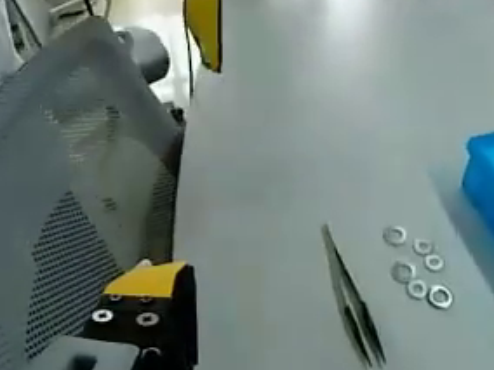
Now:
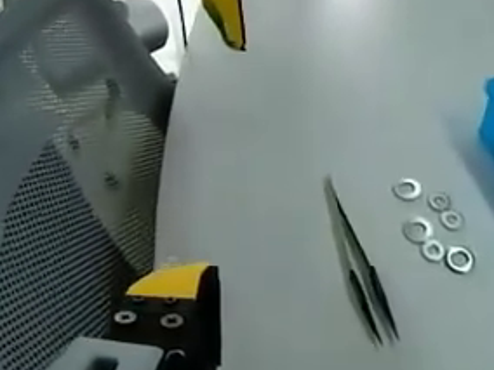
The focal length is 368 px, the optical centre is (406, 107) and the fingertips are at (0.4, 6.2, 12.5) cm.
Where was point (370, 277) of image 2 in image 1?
[362, 311]
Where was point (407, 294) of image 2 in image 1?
[394, 326]
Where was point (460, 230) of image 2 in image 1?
[441, 271]
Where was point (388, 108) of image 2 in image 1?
[379, 160]
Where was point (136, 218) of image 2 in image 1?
[150, 255]
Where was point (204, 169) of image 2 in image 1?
[212, 214]
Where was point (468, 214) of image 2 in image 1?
[449, 258]
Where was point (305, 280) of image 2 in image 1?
[305, 313]
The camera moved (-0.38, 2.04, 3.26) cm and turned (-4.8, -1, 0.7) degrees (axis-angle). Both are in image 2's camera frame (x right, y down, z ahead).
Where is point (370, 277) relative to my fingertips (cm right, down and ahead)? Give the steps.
Match in image 1: (362, 311)
Lens distortion: too large to triangulate
Depth by eye ≈ 20.1 cm
Right of the camera ≈ -2.1 cm
Down from the camera ≈ 10.1 cm
Offset = (right, down, depth) − fingertips = (-2.1, 10.1, 20.1) − (0.4, 6.2, 12.5) = (-2.5, 3.9, 7.6) cm
If I closed now, would that point be between the fingertips? no
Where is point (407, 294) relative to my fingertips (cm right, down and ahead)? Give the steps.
Match in image 1: (394, 326)
Lens distortion: too large to triangulate
Depth by eye ≈ 19.6 cm
Right of the camera ≈ 0.1 cm
Down from the camera ≈ 11.0 cm
Offset = (right, down, depth) − fingertips = (0.1, 11.0, 19.6) − (0.4, 6.2, 12.5) = (-0.3, 4.8, 7.1) cm
If I closed now, would that point be between the fingertips? no
